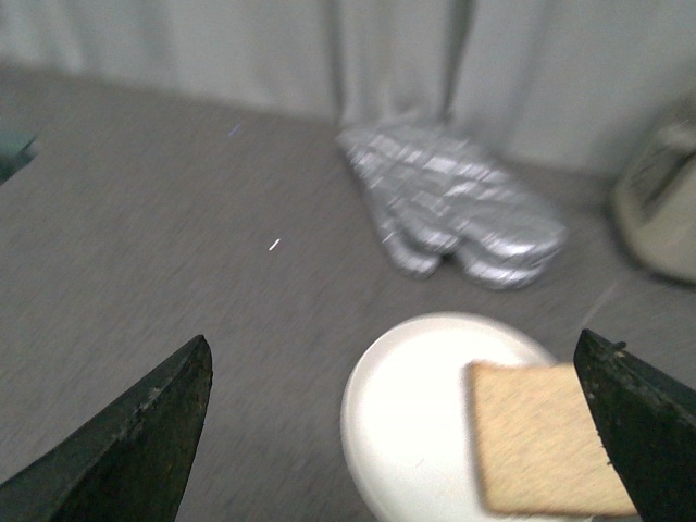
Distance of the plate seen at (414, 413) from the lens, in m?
~0.342 m.
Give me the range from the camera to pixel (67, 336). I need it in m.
~0.369 m.
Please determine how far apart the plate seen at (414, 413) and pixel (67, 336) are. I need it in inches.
~11.8 in.
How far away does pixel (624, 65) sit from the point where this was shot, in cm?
~48.7 cm.
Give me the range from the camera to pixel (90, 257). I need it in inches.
~17.0 in.
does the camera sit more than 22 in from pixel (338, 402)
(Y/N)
N.
